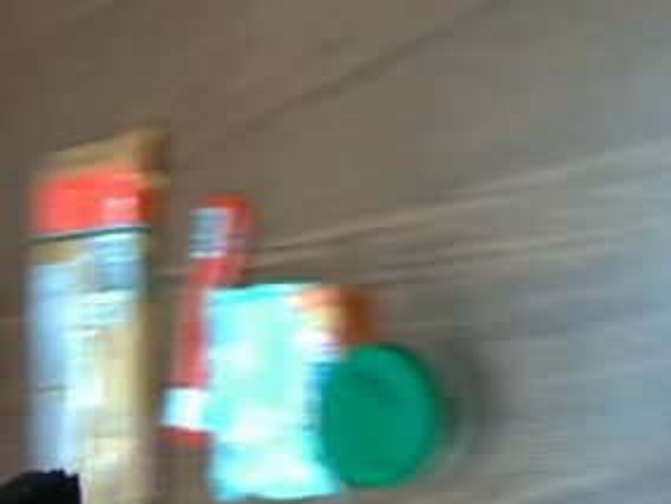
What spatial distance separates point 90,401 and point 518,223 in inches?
11.55

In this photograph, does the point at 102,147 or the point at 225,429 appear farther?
the point at 102,147

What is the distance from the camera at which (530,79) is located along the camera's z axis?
0.423m

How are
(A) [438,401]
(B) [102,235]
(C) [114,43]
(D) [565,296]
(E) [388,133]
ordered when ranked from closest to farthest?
(A) [438,401]
(D) [565,296]
(E) [388,133]
(B) [102,235]
(C) [114,43]

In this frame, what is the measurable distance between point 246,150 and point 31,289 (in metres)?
0.206

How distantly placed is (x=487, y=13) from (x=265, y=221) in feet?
0.622

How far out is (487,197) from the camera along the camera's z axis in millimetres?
428

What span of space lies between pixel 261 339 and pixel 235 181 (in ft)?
0.378

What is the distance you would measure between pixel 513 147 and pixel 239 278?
19.6 centimetres

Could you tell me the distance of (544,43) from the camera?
0.421m

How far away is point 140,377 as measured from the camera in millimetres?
519

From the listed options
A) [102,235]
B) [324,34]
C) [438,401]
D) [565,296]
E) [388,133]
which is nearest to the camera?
[438,401]

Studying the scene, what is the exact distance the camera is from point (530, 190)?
16.33 inches

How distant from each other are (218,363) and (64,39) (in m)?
0.303

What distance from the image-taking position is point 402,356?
1.152 ft

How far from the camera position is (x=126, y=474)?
50.3 cm

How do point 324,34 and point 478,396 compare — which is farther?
point 324,34

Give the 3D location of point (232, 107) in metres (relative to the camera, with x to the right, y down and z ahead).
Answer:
(-0.067, -0.097, 0.528)

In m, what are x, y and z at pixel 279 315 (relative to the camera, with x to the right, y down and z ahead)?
(-0.030, 0.037, 0.458)

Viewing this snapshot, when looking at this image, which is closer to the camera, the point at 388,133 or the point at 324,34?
the point at 388,133

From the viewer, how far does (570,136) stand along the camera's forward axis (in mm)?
407

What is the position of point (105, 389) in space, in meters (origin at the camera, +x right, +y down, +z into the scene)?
(-0.143, 0.087, 0.513)

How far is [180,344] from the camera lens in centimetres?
52.4
